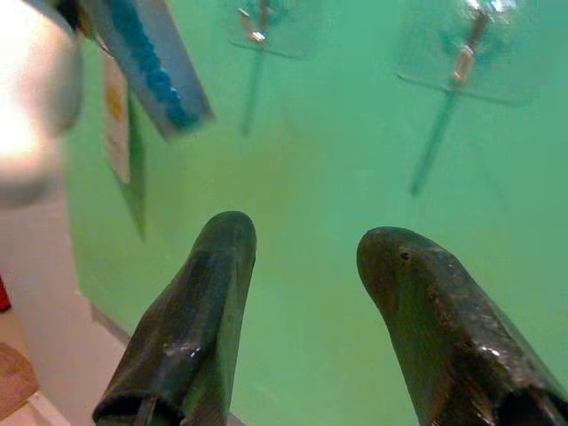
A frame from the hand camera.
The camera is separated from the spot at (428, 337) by 7 cm.
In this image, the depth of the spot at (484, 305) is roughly 6 cm.
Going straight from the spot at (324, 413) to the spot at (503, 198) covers 17 cm.
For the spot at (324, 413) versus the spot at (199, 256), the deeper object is the spot at (324, 413).
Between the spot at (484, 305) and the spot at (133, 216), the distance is 25 cm.
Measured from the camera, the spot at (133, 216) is 27 cm away.
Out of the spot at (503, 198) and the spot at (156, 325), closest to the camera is the spot at (156, 325).
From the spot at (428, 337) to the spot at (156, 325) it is 5 cm.
